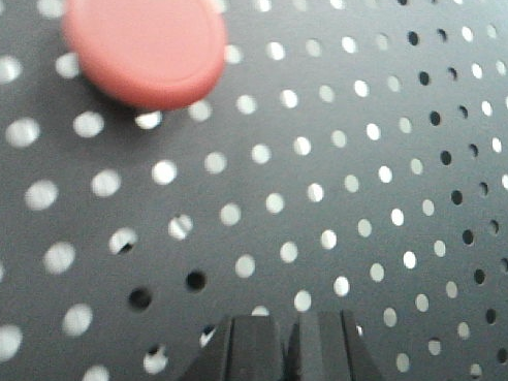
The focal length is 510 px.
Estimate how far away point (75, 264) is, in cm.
12.8
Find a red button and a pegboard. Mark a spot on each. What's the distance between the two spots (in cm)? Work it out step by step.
Red button: pixel (149, 49), depth ~ 12.2 cm
Pegboard: pixel (387, 160), depth ~ 18.4 cm
Difference in the image plane ~ 7.2 cm
Depth difference = 18.4 - 12.2 = 6.2 cm
Distance = sqrt(difference in the image plane**2 + depth difference**2) = sqrt(7.2**2 + 6.2**2) = 9.5 cm
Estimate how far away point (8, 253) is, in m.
0.12
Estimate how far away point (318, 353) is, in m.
0.10
